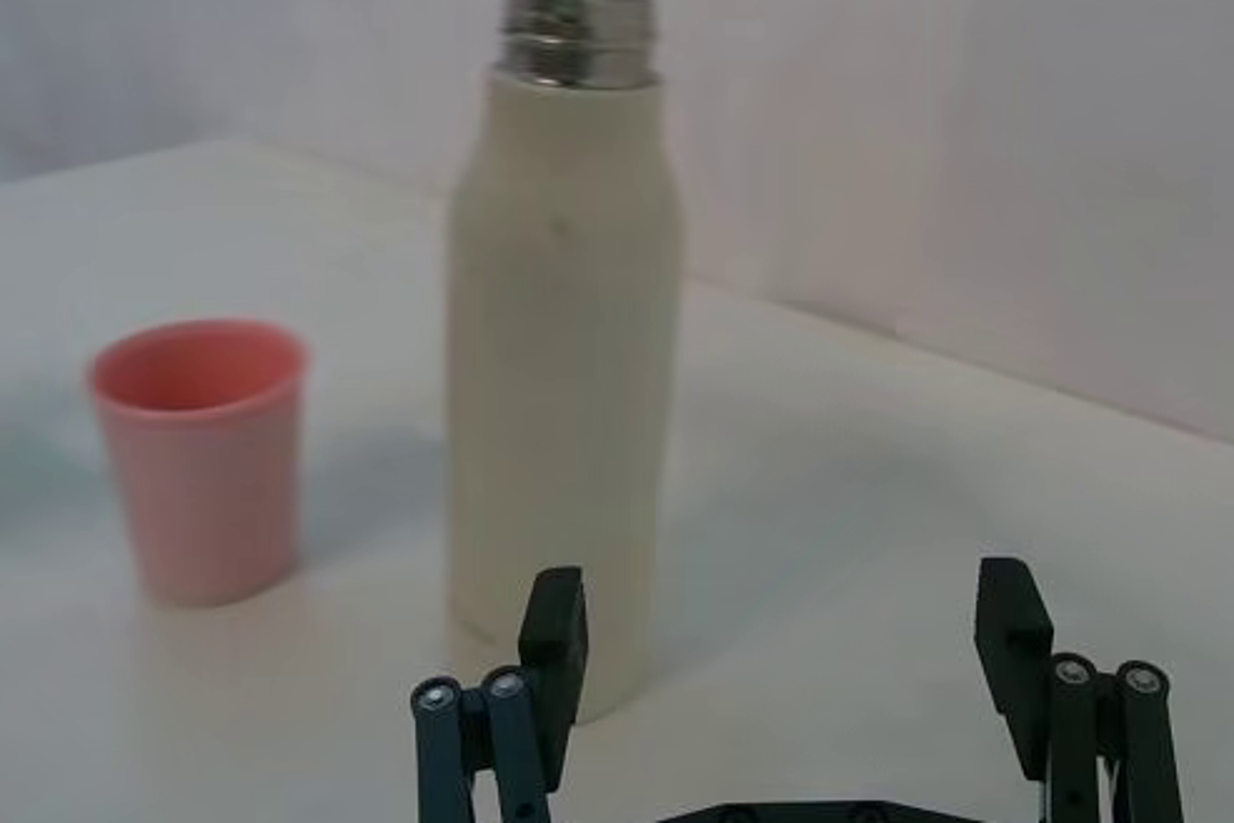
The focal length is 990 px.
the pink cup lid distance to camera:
31.0 cm.
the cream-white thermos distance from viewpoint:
25.9 cm.
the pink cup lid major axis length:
10.0 cm.
